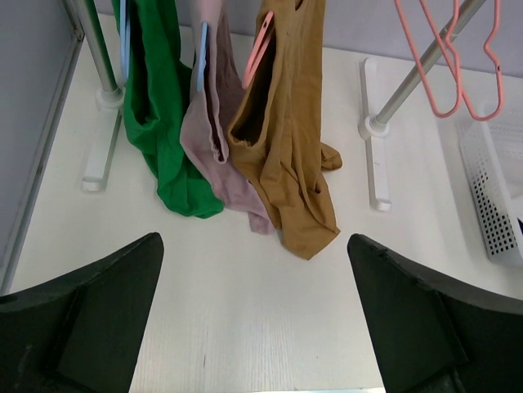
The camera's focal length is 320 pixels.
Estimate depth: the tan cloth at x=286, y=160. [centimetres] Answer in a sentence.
From the viewpoint of this photo, the tan cloth at x=286, y=160 is 54.9 centimetres away.
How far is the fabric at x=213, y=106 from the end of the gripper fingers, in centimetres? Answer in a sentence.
Measured at the fingertips, my distance to the fabric at x=213, y=106 is 25.5 centimetres.
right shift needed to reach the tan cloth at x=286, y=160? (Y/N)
Y
